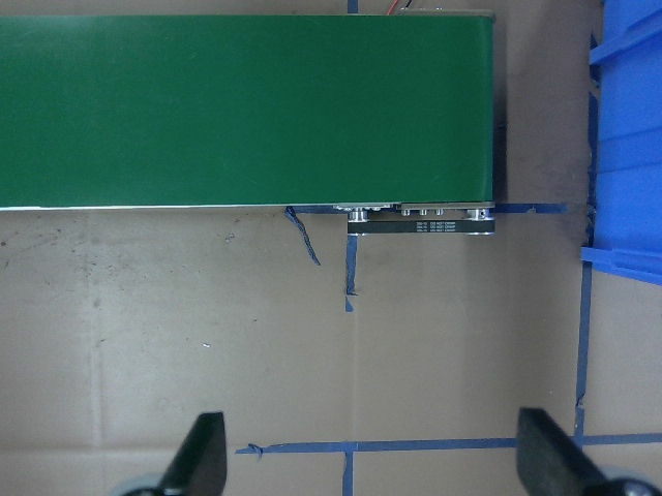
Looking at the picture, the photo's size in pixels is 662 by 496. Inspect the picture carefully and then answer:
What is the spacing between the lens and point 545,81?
0.46 m

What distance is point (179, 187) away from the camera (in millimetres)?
385

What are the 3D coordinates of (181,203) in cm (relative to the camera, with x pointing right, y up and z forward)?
(-12.2, 3.6, 38.6)

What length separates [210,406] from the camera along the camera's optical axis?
18.62 inches

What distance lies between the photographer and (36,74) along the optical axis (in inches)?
14.75

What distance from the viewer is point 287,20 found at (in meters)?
0.38

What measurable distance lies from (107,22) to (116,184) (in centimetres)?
12.6

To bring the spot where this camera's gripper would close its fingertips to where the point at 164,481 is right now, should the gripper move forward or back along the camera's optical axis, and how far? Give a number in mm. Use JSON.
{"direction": "back", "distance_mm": 48}

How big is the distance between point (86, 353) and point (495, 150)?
44.2 cm

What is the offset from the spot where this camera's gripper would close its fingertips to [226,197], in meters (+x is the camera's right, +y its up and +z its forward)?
(-0.098, 0.098, 0.228)

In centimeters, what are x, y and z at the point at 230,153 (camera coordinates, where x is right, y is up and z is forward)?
(-8.3, 7.6, 38.7)

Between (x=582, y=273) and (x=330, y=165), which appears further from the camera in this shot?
(x=582, y=273)

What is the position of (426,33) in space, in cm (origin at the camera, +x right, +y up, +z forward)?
(7.5, 17.3, 38.8)

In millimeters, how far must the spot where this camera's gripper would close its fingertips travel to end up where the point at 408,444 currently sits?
361

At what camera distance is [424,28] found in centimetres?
38.7

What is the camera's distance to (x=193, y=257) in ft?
1.51

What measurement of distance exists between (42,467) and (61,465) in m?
0.02

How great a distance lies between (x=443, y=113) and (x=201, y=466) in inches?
13.47

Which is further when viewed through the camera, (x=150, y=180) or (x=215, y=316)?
(x=215, y=316)

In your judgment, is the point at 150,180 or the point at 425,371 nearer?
the point at 150,180

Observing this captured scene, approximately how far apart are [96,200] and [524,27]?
41.7cm

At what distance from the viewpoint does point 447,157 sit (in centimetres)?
39.5

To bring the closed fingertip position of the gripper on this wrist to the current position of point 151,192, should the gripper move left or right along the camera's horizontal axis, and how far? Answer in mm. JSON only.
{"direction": "left", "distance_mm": 157}

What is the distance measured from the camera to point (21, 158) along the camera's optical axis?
1.238 feet

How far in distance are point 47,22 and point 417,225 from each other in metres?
0.34
